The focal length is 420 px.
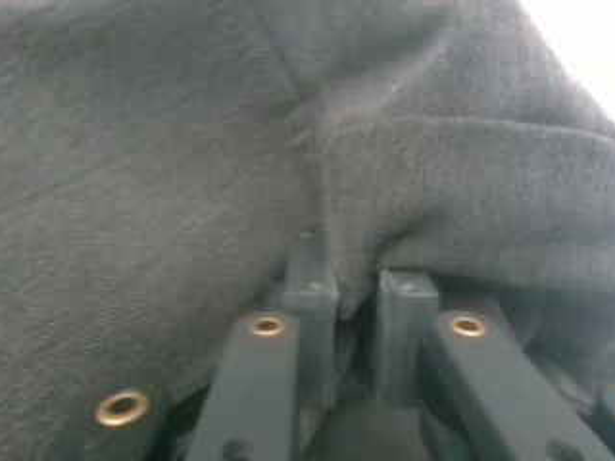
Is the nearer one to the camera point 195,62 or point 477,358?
point 477,358

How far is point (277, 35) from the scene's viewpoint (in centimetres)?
10.2

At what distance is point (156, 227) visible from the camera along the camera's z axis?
97 mm

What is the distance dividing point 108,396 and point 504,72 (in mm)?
101

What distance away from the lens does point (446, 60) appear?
0.095 m

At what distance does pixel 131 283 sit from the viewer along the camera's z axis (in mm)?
94

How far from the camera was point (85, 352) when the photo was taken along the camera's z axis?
9.1cm

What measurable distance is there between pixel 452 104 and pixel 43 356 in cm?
10.6

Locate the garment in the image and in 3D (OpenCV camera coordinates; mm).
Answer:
(141, 173), at (-39, -13, 98)

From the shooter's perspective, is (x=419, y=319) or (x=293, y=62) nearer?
(x=419, y=319)

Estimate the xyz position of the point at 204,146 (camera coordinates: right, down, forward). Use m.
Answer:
(-0.025, -0.020, 0.102)

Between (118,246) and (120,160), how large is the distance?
0.021 m

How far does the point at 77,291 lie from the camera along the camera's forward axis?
9.3 centimetres

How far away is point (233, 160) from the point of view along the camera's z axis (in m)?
0.104

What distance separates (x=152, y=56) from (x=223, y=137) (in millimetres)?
25

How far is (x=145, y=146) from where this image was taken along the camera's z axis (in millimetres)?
99

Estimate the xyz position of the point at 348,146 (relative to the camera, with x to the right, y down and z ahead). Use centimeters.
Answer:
(0.9, -1.9, 9.5)
